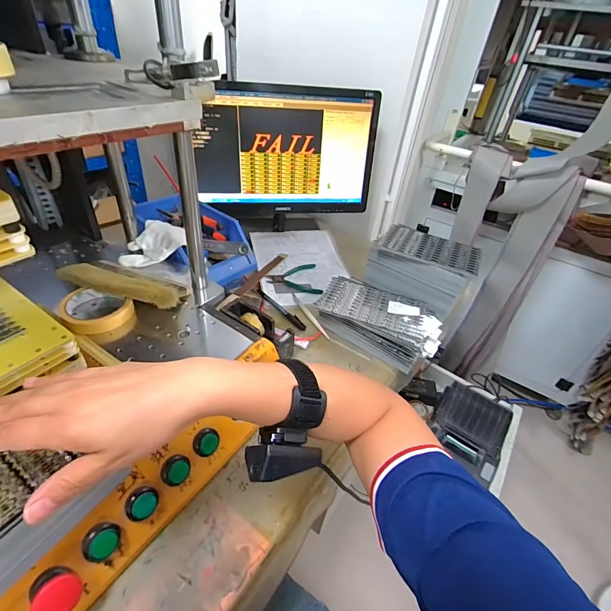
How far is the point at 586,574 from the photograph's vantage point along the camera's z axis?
3.559 feet

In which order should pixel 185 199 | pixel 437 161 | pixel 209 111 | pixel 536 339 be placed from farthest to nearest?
pixel 536 339, pixel 437 161, pixel 209 111, pixel 185 199

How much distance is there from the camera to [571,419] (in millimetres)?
1368

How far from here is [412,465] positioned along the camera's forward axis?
296mm

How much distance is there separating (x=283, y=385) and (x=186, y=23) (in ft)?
8.326

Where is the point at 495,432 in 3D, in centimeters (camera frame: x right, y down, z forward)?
(35.6, 23.8, 64.9)

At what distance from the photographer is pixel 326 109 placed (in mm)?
783

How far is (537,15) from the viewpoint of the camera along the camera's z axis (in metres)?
1.048

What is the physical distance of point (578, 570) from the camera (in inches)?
43.03

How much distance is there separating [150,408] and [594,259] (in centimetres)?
141.7

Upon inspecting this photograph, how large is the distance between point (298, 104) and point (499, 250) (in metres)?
0.730

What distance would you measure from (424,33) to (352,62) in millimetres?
187

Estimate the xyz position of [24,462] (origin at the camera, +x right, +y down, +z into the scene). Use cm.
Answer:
(-22.9, 12.8, 28.2)

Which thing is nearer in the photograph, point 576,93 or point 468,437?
point 468,437

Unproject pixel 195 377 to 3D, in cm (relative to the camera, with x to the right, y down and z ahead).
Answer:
(-8.0, 5.3, 25.3)

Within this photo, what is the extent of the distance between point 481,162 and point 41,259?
105.7 cm

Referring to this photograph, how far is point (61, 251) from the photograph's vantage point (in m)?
0.645

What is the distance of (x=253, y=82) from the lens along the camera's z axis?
3.332 feet

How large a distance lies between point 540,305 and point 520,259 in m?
0.491

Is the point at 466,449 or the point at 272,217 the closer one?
the point at 466,449

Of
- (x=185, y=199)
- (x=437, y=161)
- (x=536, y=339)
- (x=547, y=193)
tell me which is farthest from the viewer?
(x=536, y=339)

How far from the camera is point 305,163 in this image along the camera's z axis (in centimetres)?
83.3
